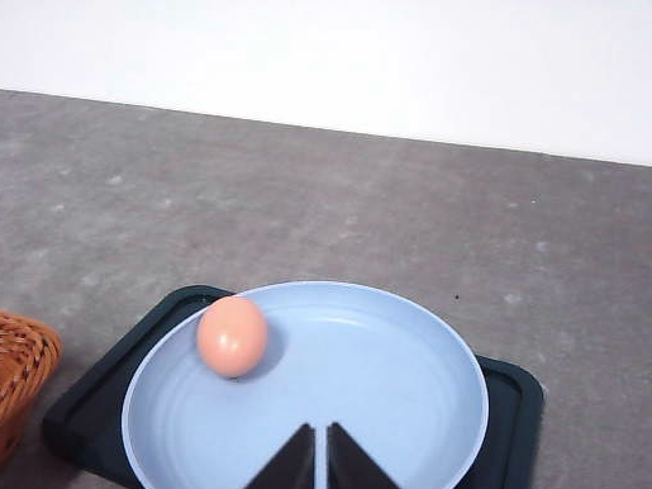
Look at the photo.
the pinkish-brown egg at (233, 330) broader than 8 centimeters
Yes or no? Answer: No.
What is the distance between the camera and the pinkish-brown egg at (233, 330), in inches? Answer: It's 13.4 inches away.
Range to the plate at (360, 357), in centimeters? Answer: 36.6 centimeters or so.
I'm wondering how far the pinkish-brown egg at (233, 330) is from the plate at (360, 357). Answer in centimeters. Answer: That's roughly 8.4 centimeters.
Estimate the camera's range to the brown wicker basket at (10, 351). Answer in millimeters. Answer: Its depth is about 319 millimeters.
